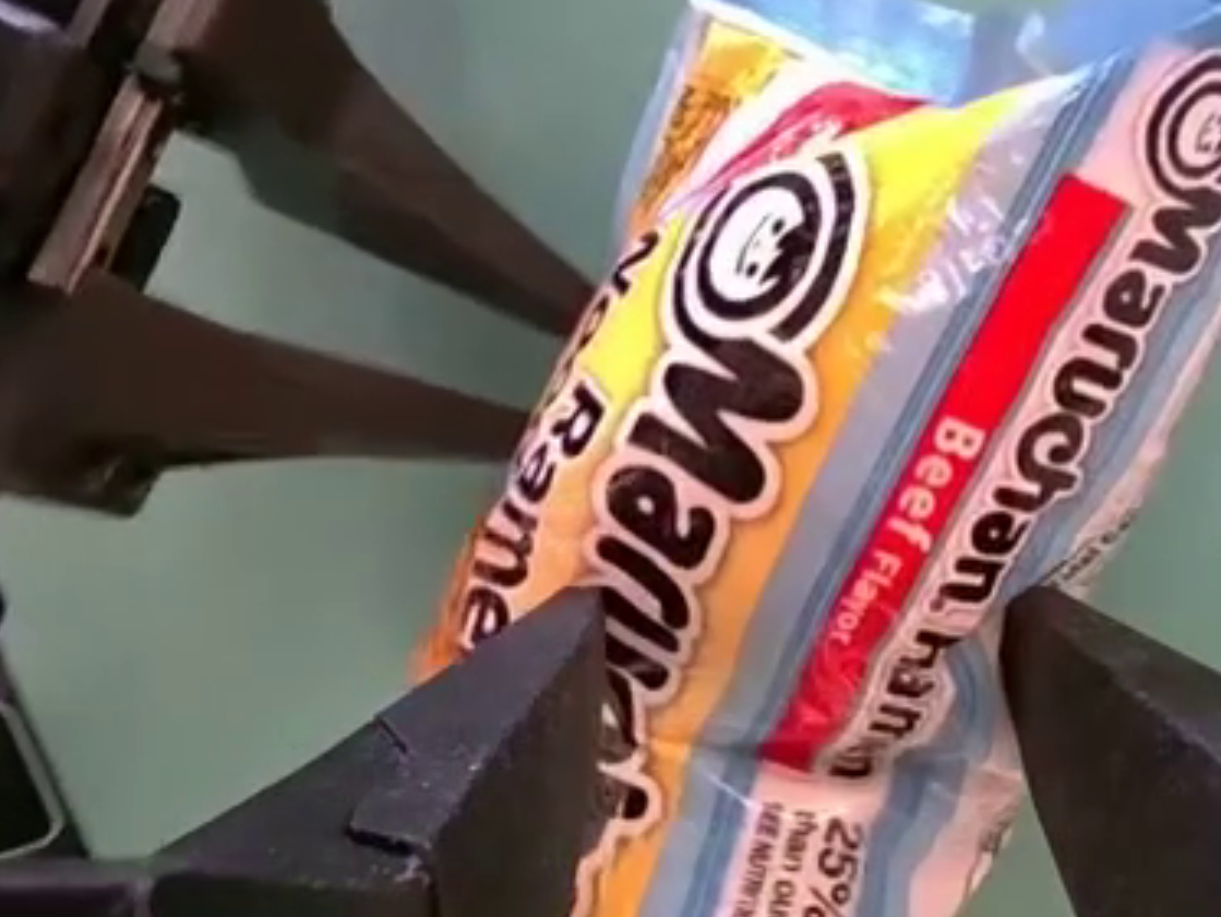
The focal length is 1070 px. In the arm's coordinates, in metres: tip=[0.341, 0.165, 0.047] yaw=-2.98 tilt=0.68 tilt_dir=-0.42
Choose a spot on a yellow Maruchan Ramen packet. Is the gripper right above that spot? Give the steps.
Yellow Maruchan Ramen packet: pixel (950, 201)
Spot straight below the gripper: (829, 652)
Gap right in the picture ≈ 0.015 m
Gap up in the picture ≈ 0.043 m
Picture right, in the arm's axes = (cos(yaw), sin(yaw)) = (cos(-2.98), sin(-2.98)) = (-0.987, -0.161)
Picture up, in the arm's axes = (-sin(yaw), cos(yaw)) = (0.161, -0.987)
Move = gap right × picture right + gap up × picture up = 0.015 × (-0.987, -0.161) + 0.043 × (0.161, -0.987) = (-0.008, -0.045) m
New position = tip + move = (0.341, 0.165) + (-0.008, -0.045) = (0.333, 0.120) m
Distance to move = √((-0.008)² + (-0.045)²) = 0.046 m
Lined up (within 0.02 m)? 0.046 ≥ 0.02, so no
